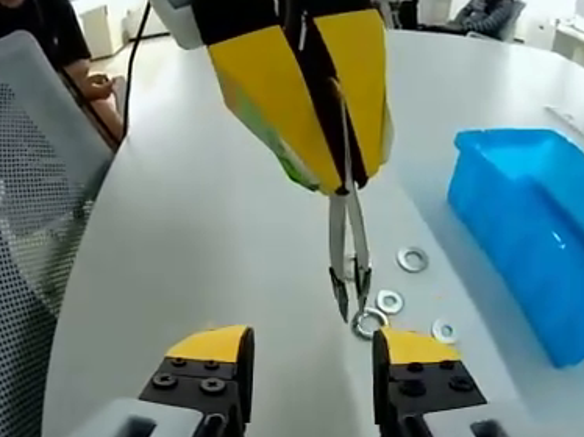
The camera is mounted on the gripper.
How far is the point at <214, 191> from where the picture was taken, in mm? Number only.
240

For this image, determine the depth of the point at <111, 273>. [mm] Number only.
182

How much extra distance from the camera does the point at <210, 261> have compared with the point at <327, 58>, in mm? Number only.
113

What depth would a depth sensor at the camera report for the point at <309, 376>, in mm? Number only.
141

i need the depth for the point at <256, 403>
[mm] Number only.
131

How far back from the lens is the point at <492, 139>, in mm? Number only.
202

